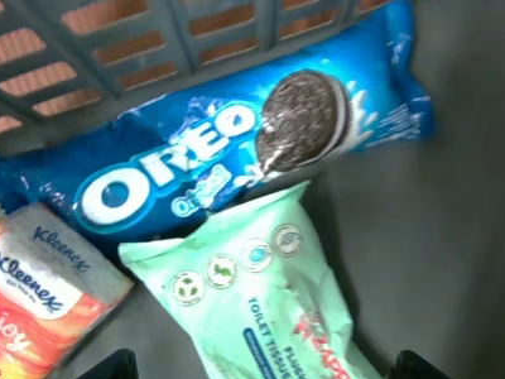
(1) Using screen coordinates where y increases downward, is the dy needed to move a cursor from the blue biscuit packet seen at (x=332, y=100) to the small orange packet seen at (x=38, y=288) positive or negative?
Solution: positive
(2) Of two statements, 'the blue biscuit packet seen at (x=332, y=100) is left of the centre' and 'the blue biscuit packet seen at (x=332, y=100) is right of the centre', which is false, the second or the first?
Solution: the first
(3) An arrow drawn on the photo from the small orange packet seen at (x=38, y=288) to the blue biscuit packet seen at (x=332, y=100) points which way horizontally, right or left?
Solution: right
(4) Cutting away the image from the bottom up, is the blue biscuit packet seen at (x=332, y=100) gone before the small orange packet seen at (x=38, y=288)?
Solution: no
